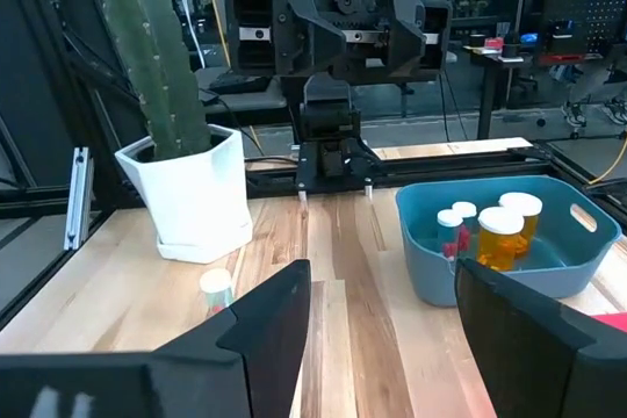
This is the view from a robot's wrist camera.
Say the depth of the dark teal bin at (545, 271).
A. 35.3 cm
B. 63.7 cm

A

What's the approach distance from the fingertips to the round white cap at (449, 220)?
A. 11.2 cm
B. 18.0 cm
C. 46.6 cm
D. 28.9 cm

D

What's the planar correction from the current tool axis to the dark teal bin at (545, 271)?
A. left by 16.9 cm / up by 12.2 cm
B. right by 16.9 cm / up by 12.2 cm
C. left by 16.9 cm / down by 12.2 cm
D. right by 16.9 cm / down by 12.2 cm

D

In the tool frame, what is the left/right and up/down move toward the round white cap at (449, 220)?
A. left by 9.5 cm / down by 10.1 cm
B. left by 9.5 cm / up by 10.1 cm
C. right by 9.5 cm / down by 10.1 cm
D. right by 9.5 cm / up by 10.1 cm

C

